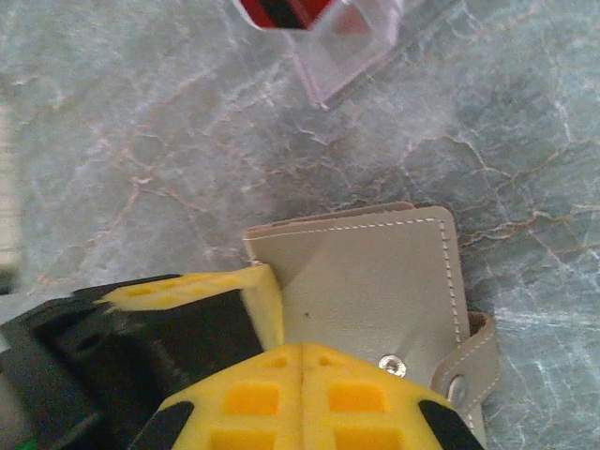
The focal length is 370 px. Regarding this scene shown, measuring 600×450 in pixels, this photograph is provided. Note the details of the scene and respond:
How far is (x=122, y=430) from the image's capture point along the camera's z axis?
8.9 cm

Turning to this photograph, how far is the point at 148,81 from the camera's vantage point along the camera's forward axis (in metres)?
0.17

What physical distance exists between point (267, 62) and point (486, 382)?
13.4 centimetres

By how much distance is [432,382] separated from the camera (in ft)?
0.34

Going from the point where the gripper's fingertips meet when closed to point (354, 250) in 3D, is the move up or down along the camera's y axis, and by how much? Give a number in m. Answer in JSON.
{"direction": "up", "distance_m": 0.025}

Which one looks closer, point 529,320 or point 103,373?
point 103,373

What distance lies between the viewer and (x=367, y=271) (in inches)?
4.87

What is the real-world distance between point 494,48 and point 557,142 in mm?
33

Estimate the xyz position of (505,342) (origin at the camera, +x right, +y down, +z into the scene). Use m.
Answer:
(0.069, 0.041, 0.124)

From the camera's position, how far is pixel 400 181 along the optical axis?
12.8 cm

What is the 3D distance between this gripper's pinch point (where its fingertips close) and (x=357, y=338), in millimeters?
41

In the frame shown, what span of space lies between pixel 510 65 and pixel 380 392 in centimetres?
9.8

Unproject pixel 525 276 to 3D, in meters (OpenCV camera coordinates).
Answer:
(0.071, 0.017, 0.117)

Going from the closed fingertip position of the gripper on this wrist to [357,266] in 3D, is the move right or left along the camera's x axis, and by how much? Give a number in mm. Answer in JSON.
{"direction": "right", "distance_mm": 18}

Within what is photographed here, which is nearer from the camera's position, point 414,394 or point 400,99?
point 414,394

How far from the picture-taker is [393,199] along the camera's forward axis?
0.427 ft

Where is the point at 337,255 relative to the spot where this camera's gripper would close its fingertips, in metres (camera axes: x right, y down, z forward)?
(0.012, -0.023, 0.035)

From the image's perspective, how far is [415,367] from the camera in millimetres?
120

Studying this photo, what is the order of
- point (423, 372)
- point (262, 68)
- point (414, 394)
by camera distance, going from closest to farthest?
point (414, 394) < point (423, 372) < point (262, 68)

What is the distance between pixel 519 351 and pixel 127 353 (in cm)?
12.2

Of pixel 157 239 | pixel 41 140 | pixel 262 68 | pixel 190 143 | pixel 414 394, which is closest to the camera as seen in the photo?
pixel 414 394

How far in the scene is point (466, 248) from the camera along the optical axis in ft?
0.40

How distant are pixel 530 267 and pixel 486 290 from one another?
15 mm

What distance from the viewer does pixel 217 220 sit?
167 mm

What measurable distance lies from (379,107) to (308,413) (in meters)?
0.10

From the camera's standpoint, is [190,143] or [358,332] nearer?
[358,332]

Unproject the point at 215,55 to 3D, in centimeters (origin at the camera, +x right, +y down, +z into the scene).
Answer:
(-3.6, -6.8, 14.8)
